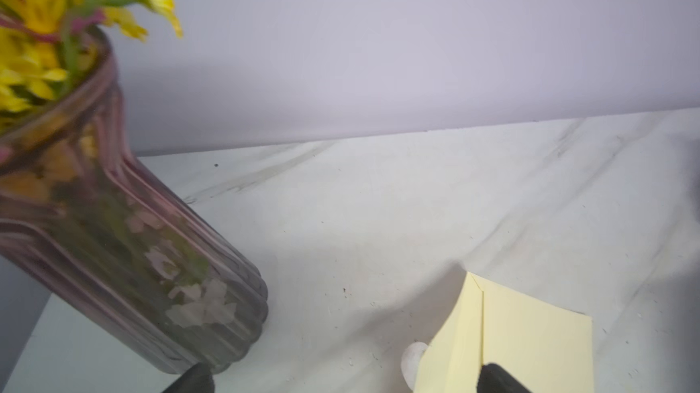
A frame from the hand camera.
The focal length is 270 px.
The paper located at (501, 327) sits 206 millimeters from the gripper's fingertips.
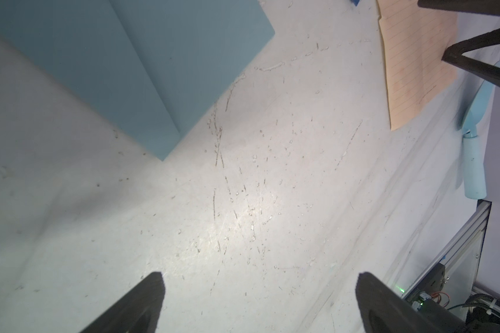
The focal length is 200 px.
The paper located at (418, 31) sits 276 millimeters from the gripper's fingertips.
